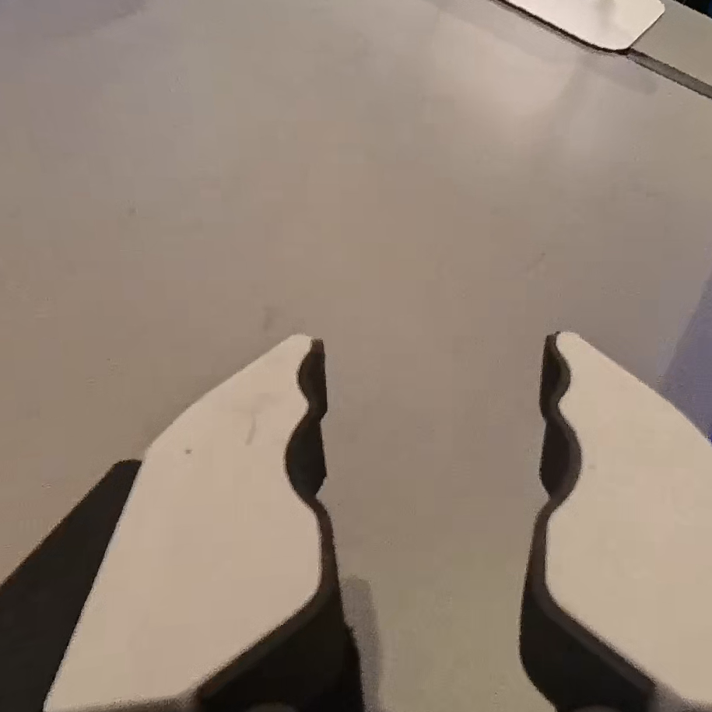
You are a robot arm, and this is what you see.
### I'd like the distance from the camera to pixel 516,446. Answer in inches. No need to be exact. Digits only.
9

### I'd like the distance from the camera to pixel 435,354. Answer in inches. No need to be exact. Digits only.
10

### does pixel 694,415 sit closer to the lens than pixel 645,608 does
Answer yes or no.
No.

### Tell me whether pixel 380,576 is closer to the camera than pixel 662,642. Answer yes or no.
No.

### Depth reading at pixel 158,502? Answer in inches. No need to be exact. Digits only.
3

